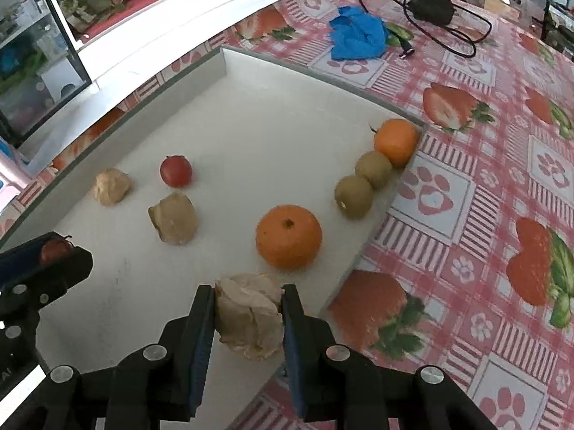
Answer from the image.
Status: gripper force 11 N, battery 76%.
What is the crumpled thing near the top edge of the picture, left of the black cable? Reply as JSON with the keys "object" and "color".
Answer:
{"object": "crumpled piece of thin material", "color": "blue"}
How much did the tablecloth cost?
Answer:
The photo doesn't show what the tablecloth cost, so I can't tell.
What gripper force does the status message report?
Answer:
The reported gripper force is 11 N.
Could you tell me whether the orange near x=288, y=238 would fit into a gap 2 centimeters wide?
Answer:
Nope.
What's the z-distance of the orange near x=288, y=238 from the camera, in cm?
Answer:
16.3 centimeters.
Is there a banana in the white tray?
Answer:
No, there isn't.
